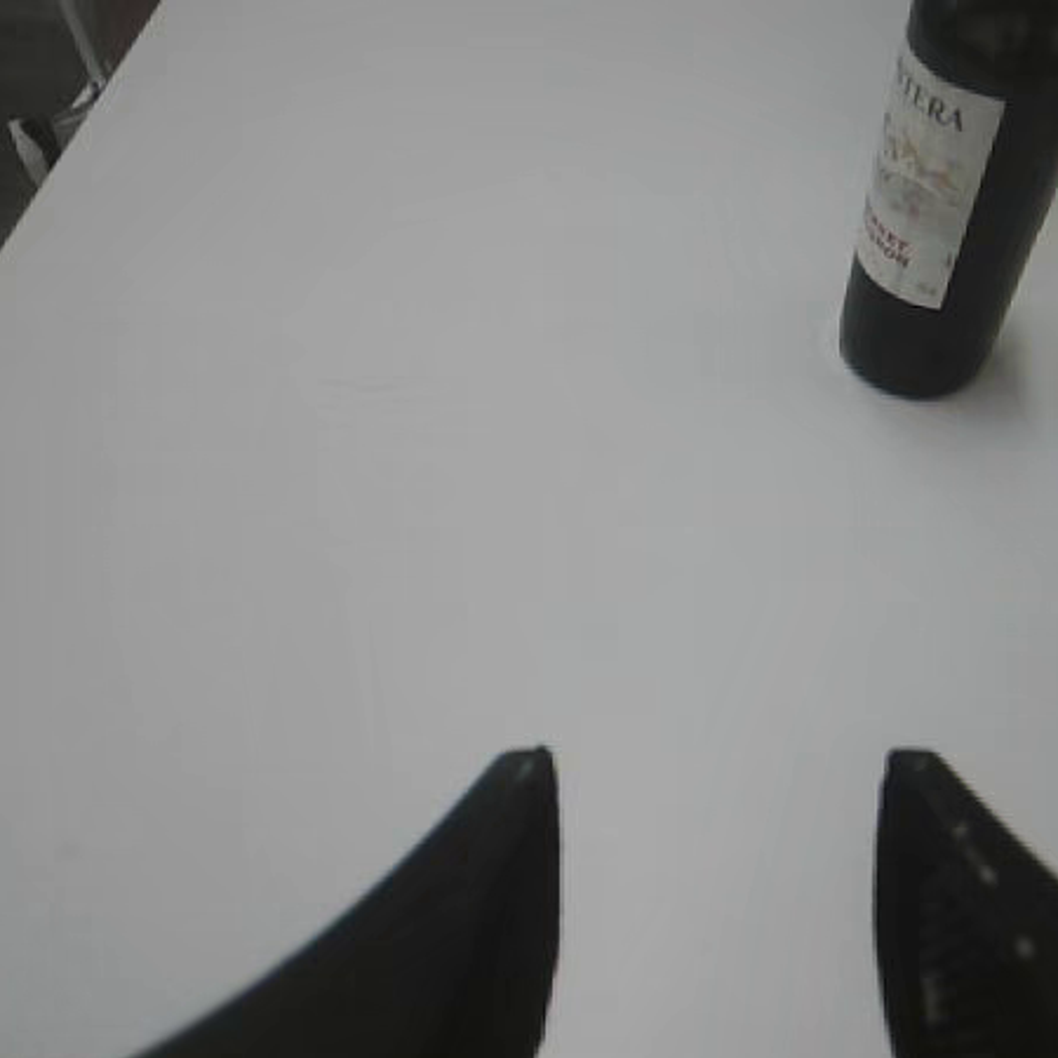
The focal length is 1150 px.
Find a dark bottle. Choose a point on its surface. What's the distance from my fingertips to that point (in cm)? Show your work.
Where the fingertips would meet: pixel (715, 830), depth: about 12.0 cm
Dark bottle: pixel (993, 83), depth: about 33.3 cm
Forward = object depth - fingertip depth = 33.3 - 12.0 = 21.3 cm
Right of the fingertips: about 8.4 cm
Down from the fingertips: about -15.8 cm
Straight-line distance = sqrt(forward^2 + right^2 + down^2) = sqrt(21.3^2 + 8.4^2 + (-15.8)^2) = 27.8 cm
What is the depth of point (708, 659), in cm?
36.7
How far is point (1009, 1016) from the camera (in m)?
0.073
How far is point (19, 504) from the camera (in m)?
0.391
